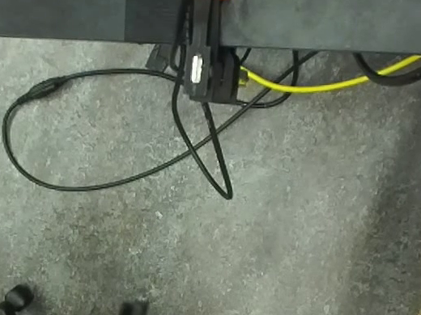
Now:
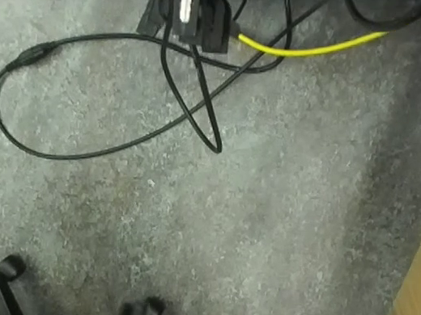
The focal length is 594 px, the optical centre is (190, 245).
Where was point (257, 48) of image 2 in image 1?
[264, 84]
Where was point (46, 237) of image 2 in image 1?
[54, 268]
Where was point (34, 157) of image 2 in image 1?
[43, 189]
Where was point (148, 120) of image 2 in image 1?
[156, 153]
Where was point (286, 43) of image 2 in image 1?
[292, 79]
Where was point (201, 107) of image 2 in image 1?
[208, 142]
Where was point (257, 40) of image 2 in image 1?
[264, 77]
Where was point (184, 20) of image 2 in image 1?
[195, 81]
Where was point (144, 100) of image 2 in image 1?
[152, 134]
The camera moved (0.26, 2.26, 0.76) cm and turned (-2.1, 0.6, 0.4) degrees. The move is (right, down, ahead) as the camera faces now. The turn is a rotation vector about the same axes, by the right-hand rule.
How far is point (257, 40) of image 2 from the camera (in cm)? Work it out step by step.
In image 1: (264, 77)
Lens distortion: small
Without the rotation = (264, 77) rotated by (2.1, -0.6, -0.4) degrees = (257, 53)
Parallax in y = 53 - 40 = 13 px
Pixels from centre = 53 - 245 = -192 px
Depth = (focal length · move down - pixels from centre · move ahead) / parallax = (594 · 2.26 - (-192) · 0.76) / 13 = (1342.44 - (-145.92)) / 13 = 1488.36 / 13 = 114.5 cm
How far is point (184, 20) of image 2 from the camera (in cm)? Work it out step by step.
In image 1: (195, 81)
Lens distortion: small
Without the rotation = (195, 81) rotated by (2.1, -0.6, -0.4) degrees = (188, 57)
Parallax in y = 57 - 20 = 37 px
Pixels from centre = 57 - 245 = -188 px
Depth = (focal length · move down - pixels from centre · move ahead) / parallax = (594 · 2.26 - (-188) · 0.76) / 37 = (1342.44 - (-142.88)) / 37 = 1485.32 / 37 = 40.1 cm
